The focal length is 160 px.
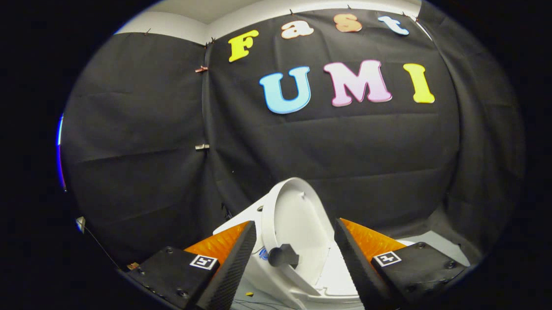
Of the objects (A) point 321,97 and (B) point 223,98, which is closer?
(A) point 321,97

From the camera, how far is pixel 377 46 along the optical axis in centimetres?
68.8

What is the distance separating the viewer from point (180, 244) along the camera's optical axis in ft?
2.633

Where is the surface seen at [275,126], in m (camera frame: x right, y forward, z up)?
(-0.007, 0.945, 0.192)

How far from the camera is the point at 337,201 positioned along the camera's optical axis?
2.921 feet

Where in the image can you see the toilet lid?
(295, 220)

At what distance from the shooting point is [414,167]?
691 millimetres

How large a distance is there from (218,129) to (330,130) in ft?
2.486

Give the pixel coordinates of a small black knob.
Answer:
(282,256)

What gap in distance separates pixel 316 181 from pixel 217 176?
2.243ft

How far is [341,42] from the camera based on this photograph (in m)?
0.778

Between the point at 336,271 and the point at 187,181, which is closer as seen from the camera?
the point at 336,271

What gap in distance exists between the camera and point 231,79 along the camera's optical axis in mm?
1047

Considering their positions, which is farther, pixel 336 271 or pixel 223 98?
pixel 223 98

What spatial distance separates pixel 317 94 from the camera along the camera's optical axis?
0.848 meters

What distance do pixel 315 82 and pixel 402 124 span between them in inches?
23.18

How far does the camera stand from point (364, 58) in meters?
0.733

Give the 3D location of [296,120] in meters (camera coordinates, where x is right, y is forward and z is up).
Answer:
(0.117, 0.903, 0.226)

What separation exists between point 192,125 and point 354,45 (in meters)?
1.282
